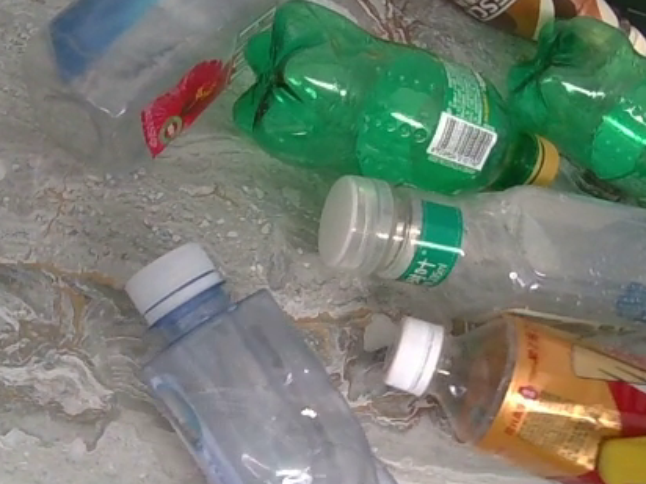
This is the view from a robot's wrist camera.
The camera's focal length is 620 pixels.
To grasp the white cap, what opening width is needed, in cm? Round it. Leave out the unit. -> 2
How long is the white cap at its longest point, in cm? Round it. Leave out the unit. -> 3
Report the depth value at the white cap. (in cm) Round it. Leave out the unit. -> 21
How far do you reckon the white cap seen at (174, 282) is from the green label seen at (433, 242), in cm? Round it. Leave out the unit. -> 10
What's the depth of the green label in this frame, in cm? Round it. Leave out the unit. -> 25
